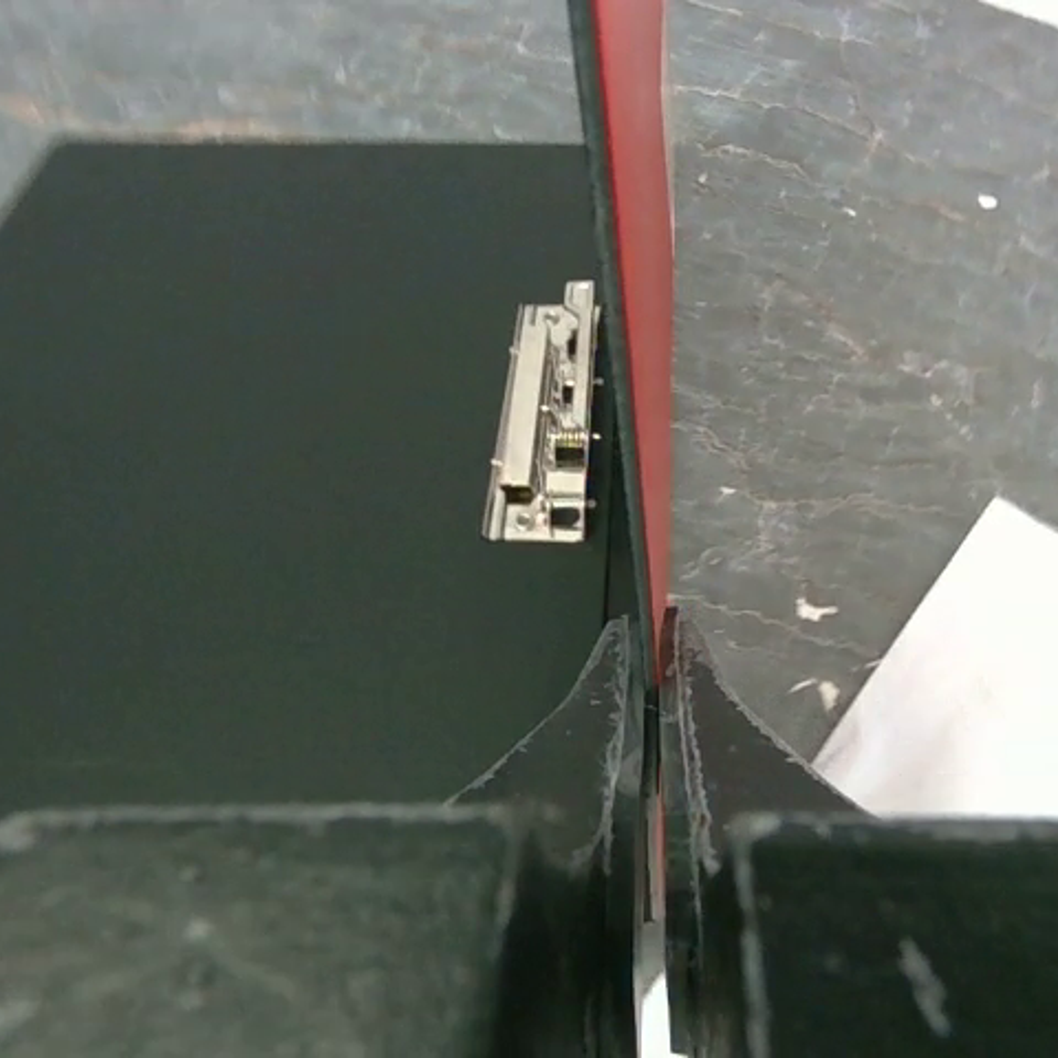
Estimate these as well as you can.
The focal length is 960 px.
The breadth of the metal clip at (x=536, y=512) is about 2.6 centimetres.
